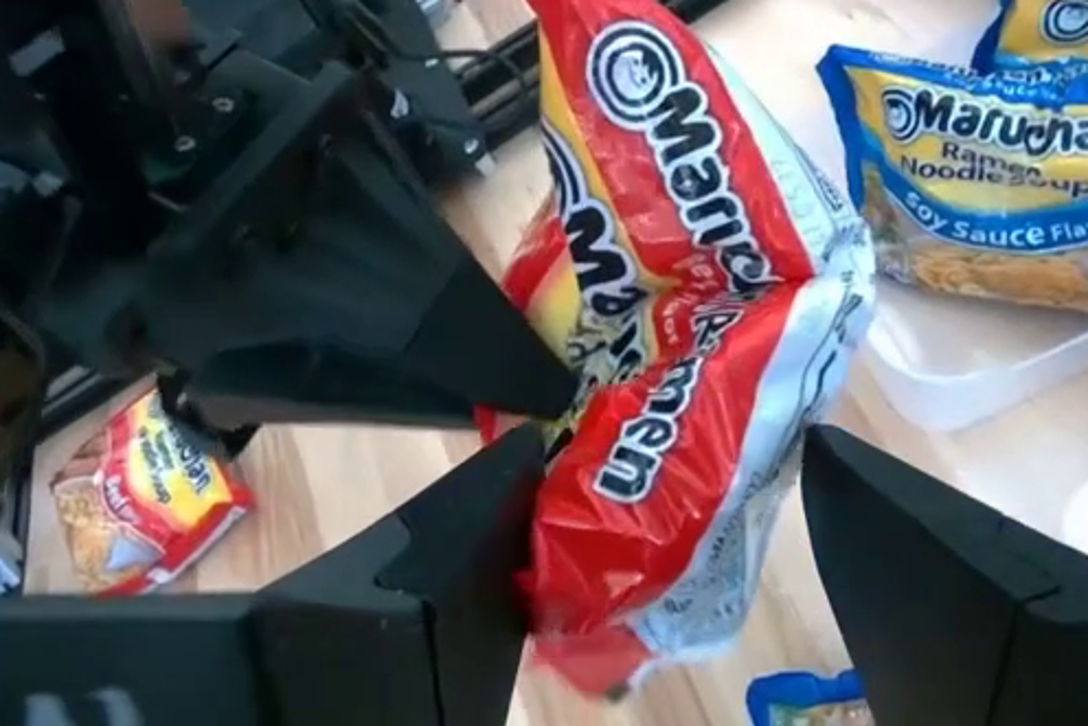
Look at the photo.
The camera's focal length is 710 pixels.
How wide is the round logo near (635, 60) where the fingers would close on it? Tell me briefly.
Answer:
I'd estimate 1.4 cm.
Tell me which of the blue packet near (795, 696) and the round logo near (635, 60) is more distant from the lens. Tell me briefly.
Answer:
The blue packet sits farther back.
